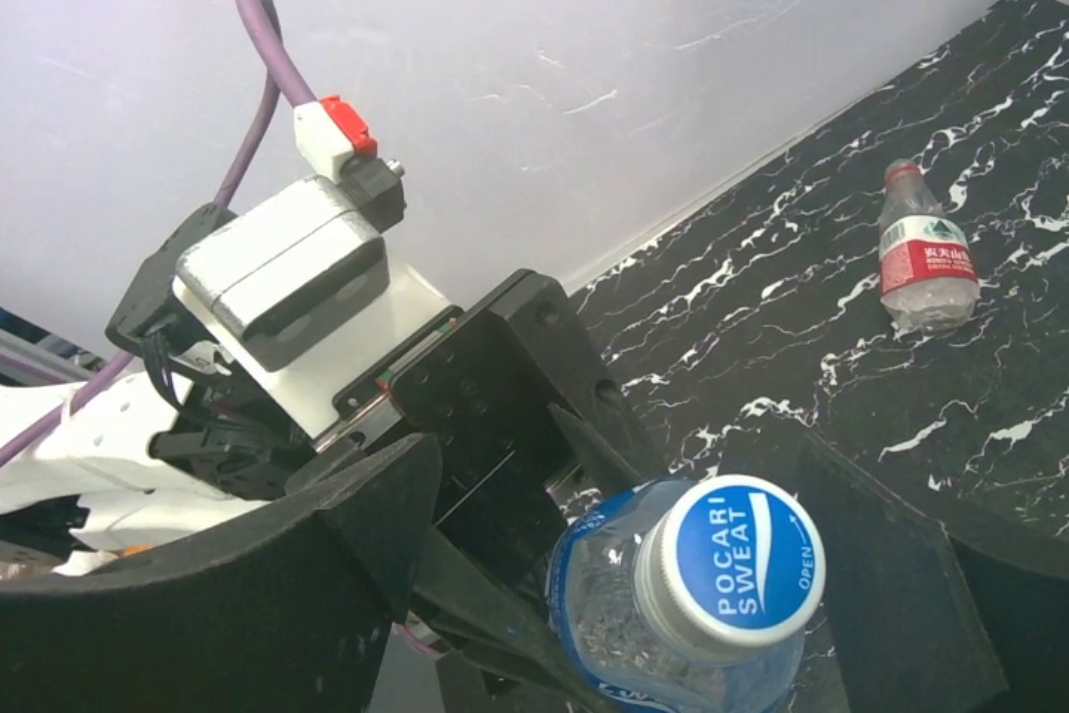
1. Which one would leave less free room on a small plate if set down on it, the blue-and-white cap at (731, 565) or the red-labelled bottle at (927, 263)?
the red-labelled bottle
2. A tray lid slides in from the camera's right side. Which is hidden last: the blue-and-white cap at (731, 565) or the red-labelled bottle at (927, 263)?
the blue-and-white cap
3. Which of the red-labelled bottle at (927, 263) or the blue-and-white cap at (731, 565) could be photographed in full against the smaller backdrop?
the blue-and-white cap
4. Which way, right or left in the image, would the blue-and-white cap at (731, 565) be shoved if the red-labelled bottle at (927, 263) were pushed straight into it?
left
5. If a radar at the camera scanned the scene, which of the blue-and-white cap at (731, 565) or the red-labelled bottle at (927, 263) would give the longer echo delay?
the red-labelled bottle
